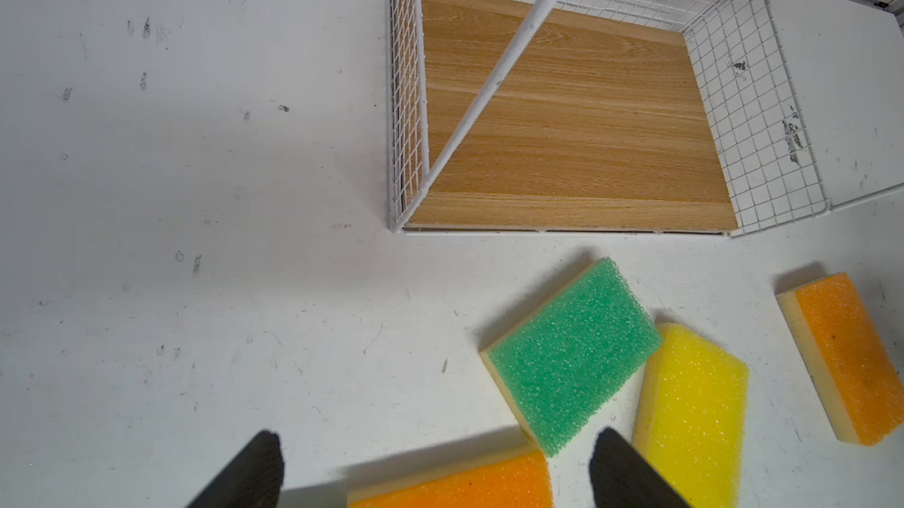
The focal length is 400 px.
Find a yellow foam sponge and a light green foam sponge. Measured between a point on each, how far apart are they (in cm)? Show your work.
Yellow foam sponge: at (693, 389), depth ≈ 27.8 cm
Light green foam sponge: at (560, 365), depth ≈ 25.6 cm
Offset across the image ≈ 10.3 cm
Depth offset = 27.8 − 25.6 = 2.2 cm
Distance = √(offset across the image² + depth offset²) = √(10.3² + 2.2²) = 10.5 cm
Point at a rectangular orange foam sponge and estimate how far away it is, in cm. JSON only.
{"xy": [863, 394], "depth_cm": 32.0}
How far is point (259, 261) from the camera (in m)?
0.24
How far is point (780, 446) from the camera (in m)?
0.31
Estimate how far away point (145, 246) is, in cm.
22.8
